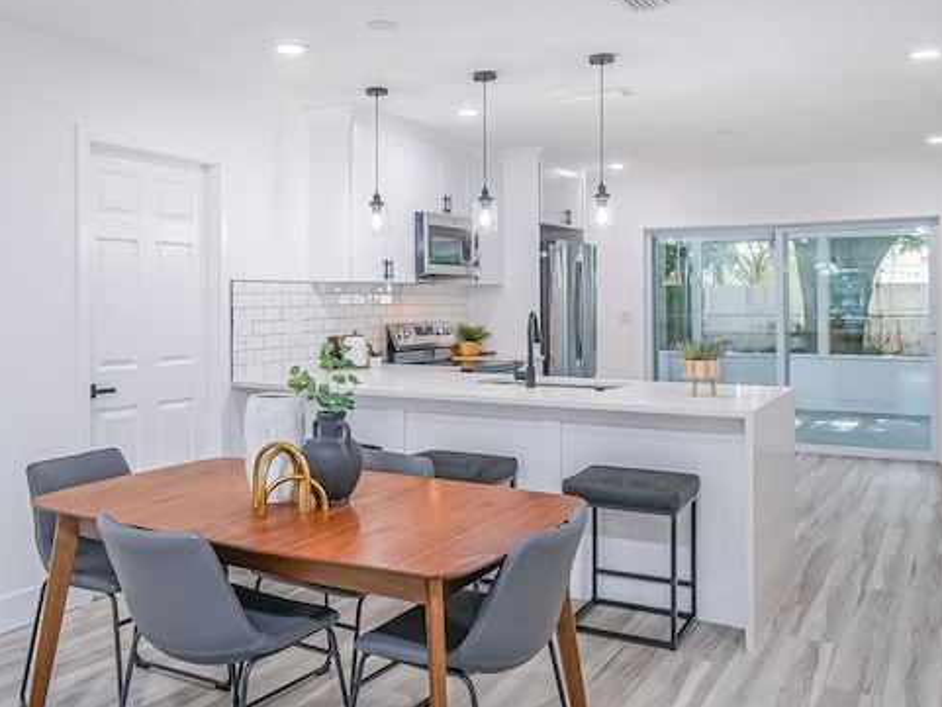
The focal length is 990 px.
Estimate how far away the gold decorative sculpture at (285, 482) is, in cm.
275.8
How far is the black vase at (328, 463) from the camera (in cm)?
280.1
